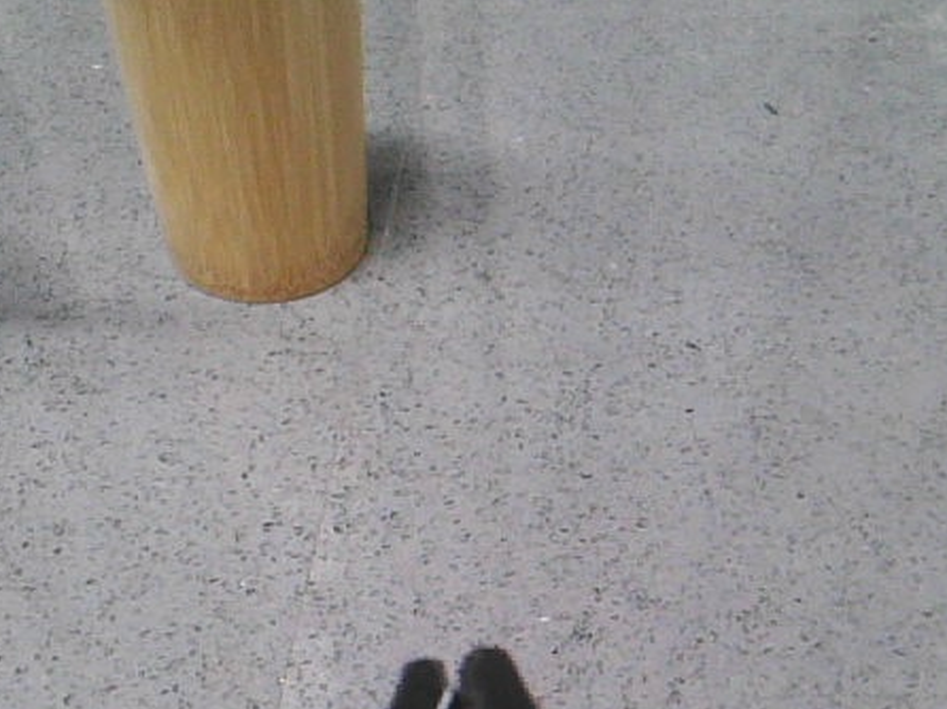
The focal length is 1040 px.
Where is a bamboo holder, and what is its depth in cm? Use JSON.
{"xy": [240, 54], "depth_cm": 31.9}
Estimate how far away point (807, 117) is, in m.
0.495
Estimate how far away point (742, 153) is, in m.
0.475
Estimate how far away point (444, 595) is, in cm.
31.2
